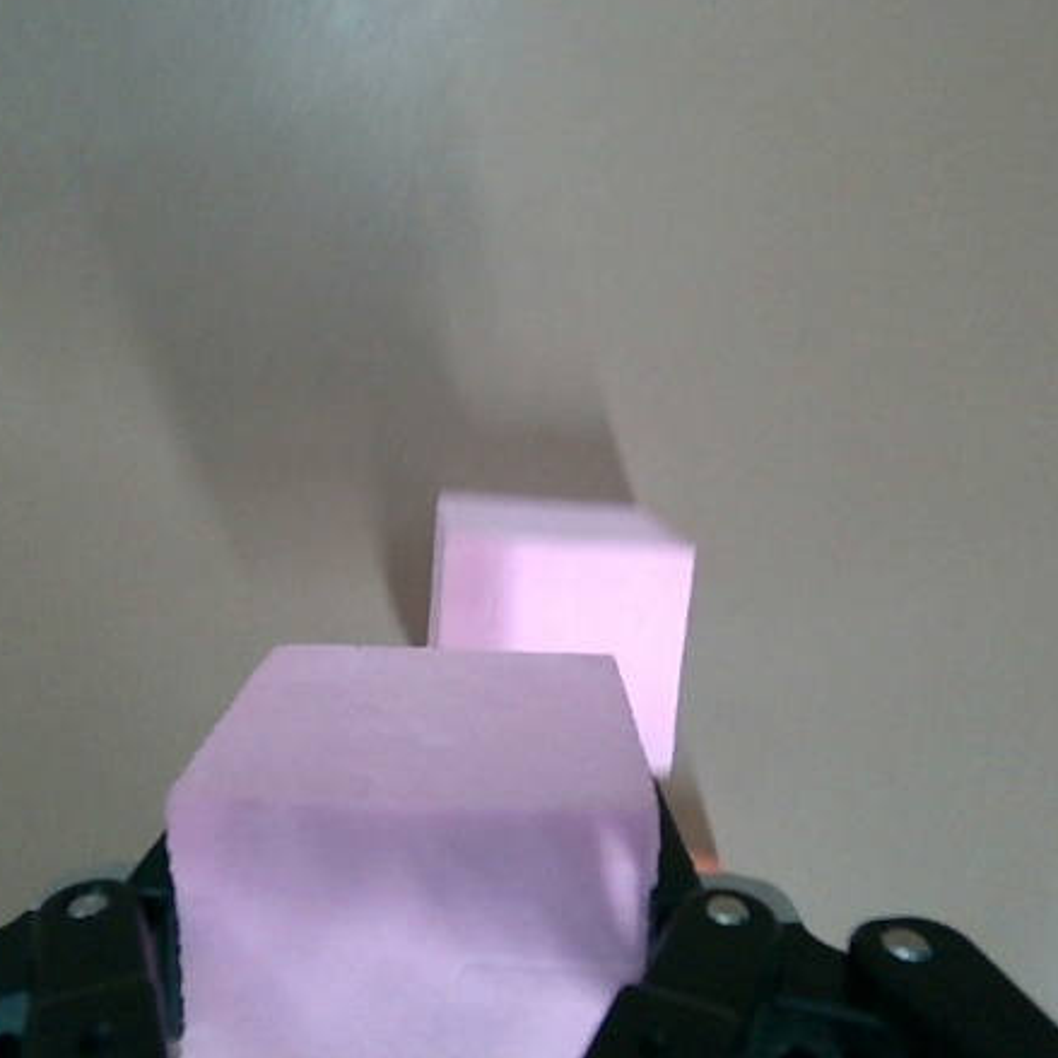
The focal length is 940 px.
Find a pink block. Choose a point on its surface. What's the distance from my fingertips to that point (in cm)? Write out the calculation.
Where the fingertips would meet: pixel (433, 845), depth: about 16.4 cm
Pink block: pixel (418, 832), depth: about 11.6 cm
Ahead = object depth - fingertip depth = 11.6 - 16.4 = -4.8 cm
Right of the fingertips: about 0.1 cm
Down from the fingertips: about -2.0 cm
Total distance = sqrt(ahead^2 + right^2 + down^2) = sqrt((-4.8)^2 + 0.1^2 + (-2.0)^2) = 5.2 cm
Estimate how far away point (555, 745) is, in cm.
13.2
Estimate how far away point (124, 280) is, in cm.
26.5
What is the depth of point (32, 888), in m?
0.293
